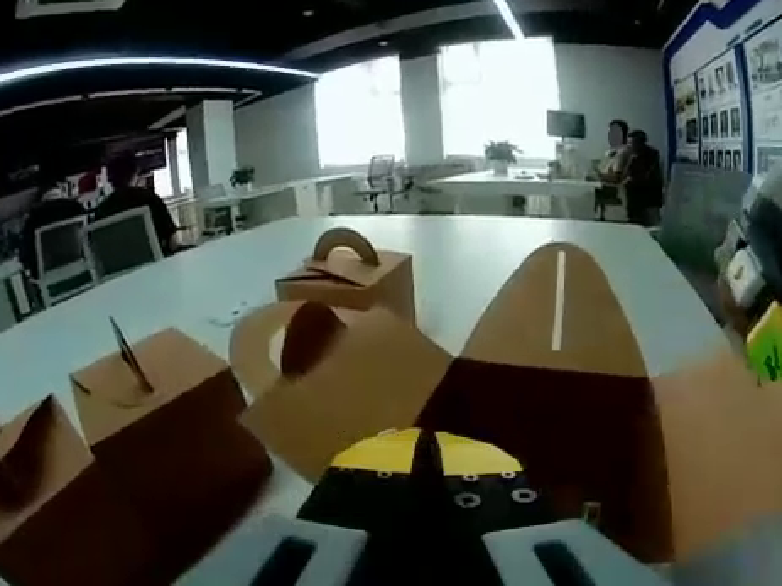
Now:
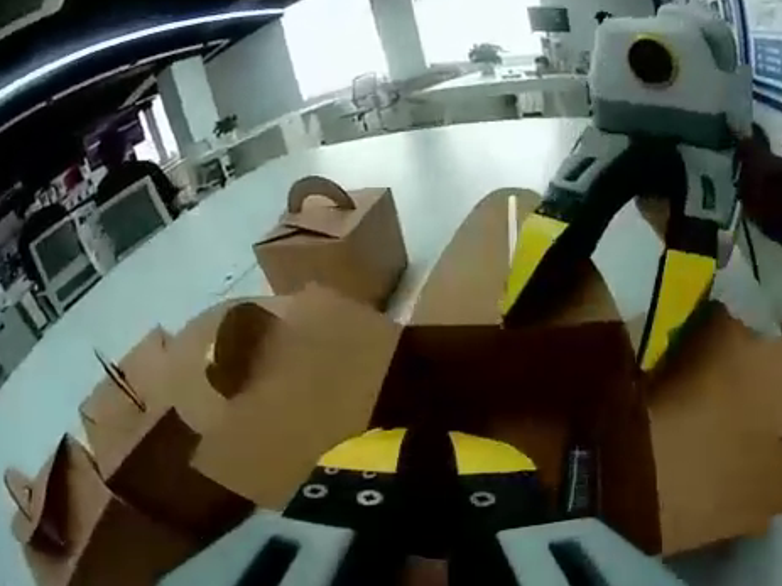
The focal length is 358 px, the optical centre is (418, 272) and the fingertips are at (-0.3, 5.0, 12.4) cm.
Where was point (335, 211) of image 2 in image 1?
[359, 265]
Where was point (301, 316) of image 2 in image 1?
[363, 328]
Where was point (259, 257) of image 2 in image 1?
[281, 293]
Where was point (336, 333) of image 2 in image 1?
[394, 349]
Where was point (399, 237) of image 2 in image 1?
[412, 301]
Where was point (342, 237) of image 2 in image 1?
[366, 286]
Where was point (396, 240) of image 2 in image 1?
[409, 303]
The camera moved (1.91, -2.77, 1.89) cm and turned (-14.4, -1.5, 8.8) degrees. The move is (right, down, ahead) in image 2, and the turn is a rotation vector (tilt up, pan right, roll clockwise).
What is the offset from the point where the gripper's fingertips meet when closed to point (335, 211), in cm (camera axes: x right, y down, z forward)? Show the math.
Match in image 1: (359, 265)
Lens distortion: small
Without the rotation = (359, 265) rotated by (14.4, 1.5, -8.8) degrees = (359, 182)
Disparity in y = 182 - 211 = -29 px
Pixels from centre = 182 - 272 = -90 px
Depth = (focal length × move down - pixels from centre × move ahead) / disparity = (358 × (-2.77) - (-90) × 1.89) / (-29) = (-991.66 - (-170.1)) / (-29) = -821.56 / (-29) = 28.3 cm
Right of the camera ≈ -6.8 cm
Down from the camera ≈ -4.9 cm
From the fingertips = (right, down, depth) - fingertips = (-6.8, -4.9, 28.3) - (-0.3, 5.0, 12.4) = (-6.5, -9.9, 15.9) cm
Is that point where the fingertips would close? no
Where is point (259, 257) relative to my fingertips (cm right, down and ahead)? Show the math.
Match in image 1: (281, 293)
Lens distortion: too large to triangulate
Depth ≈ 28.9 cm
Right of the camera ≈ -13.9 cm
Down from the camera ≈ -1.3 cm
From the fingertips = (right, down, depth) - fingertips = (-13.9, -1.3, 28.9) - (-0.3, 5.0, 12.4) = (-13.6, -6.3, 16.5) cm
Is that point where the fingertips would close? no
